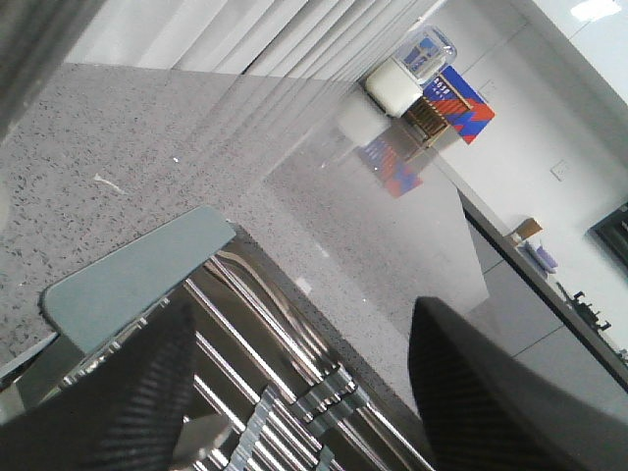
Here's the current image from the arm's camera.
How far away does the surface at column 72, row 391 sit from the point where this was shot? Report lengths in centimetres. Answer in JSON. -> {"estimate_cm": 7.8}
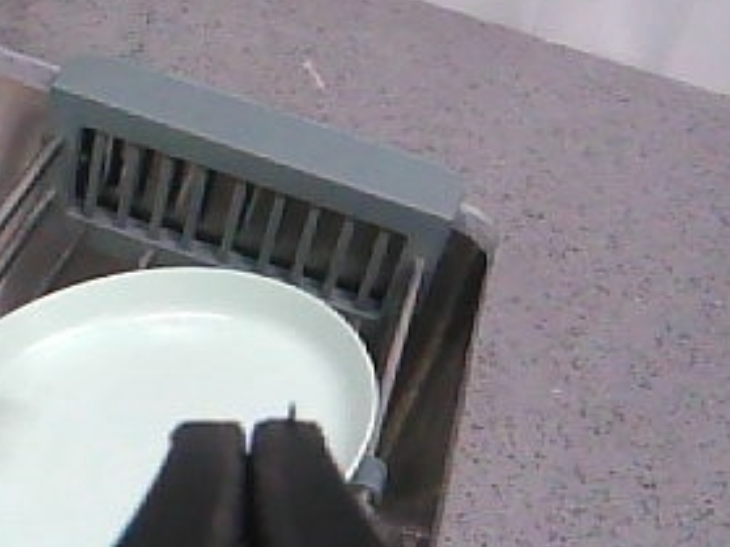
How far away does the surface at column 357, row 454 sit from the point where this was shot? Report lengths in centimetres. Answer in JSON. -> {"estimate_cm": 45.4}
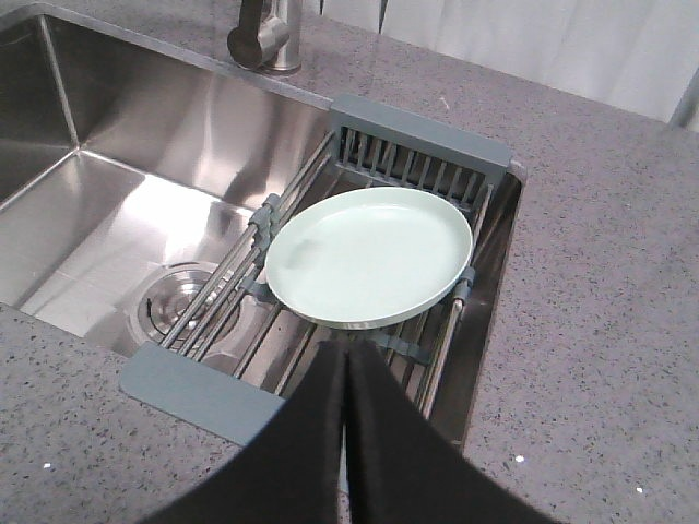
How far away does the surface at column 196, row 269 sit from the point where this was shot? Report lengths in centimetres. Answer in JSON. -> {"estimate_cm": 63.8}
